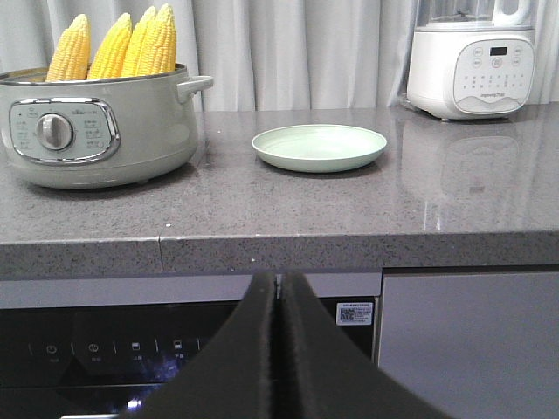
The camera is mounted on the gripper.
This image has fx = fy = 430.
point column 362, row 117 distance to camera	92.8 centimetres
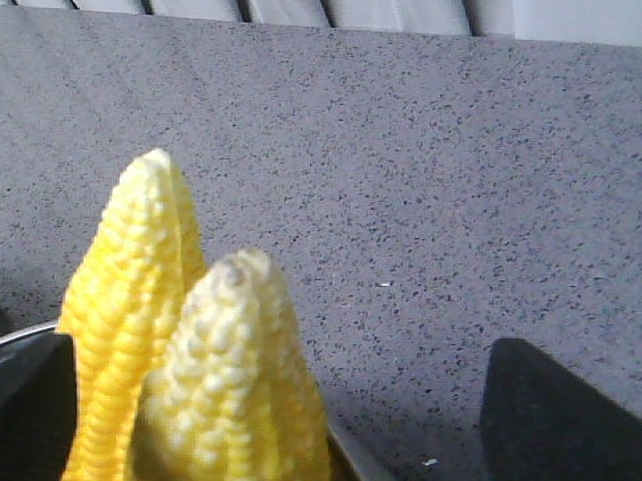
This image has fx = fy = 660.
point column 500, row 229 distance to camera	36.1 centimetres
